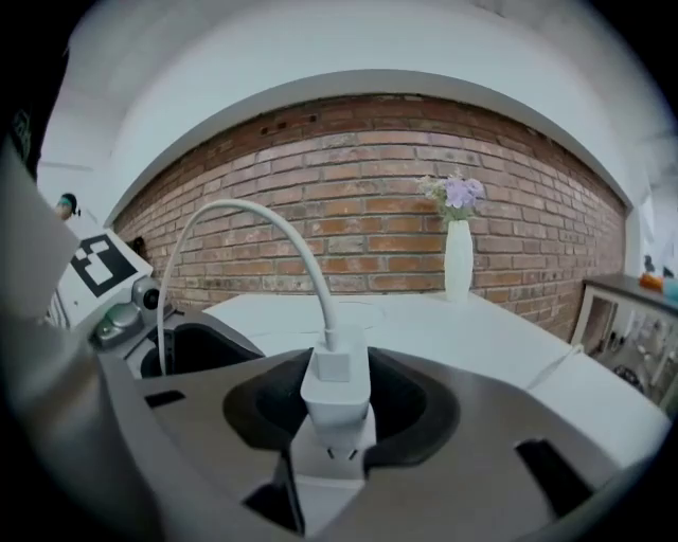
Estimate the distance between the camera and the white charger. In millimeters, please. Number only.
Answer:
70
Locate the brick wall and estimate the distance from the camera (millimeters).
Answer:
(349, 201), 474mm
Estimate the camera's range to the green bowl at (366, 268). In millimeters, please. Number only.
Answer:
not in frame
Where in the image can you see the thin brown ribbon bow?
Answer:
thin brown ribbon bow not visible
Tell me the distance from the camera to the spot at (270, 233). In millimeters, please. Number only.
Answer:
522
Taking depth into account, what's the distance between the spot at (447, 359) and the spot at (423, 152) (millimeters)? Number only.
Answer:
571
